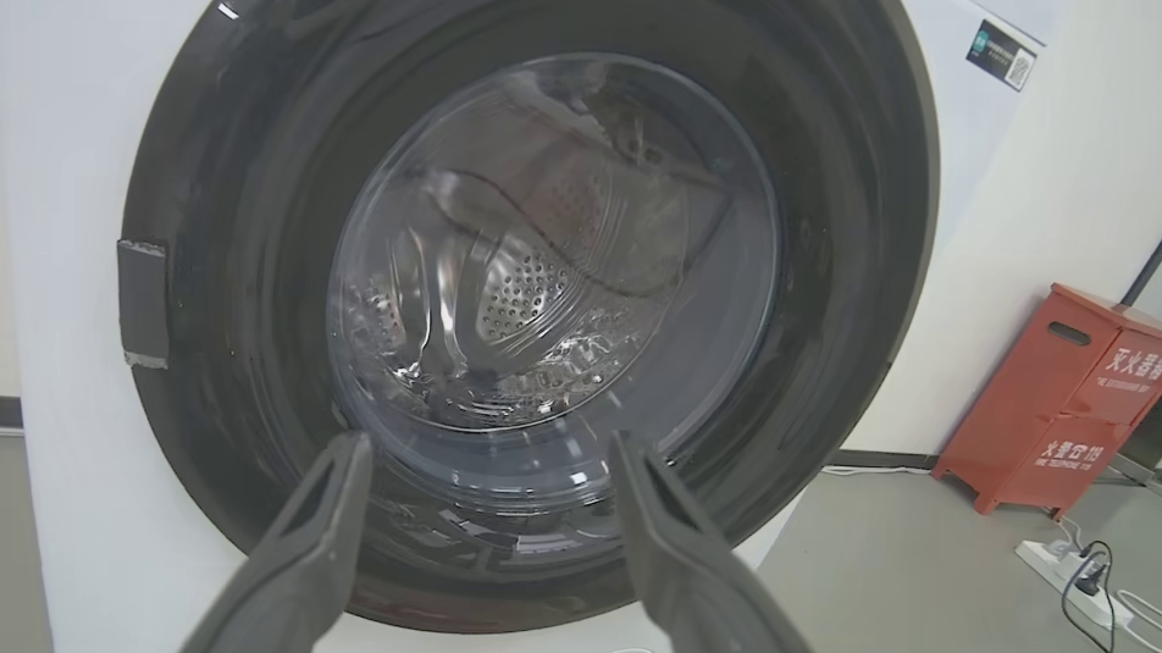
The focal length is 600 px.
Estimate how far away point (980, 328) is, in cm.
113.3
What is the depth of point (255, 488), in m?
0.346
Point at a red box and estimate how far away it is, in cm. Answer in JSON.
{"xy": [1067, 400], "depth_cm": 105.8}
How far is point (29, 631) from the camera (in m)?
0.582
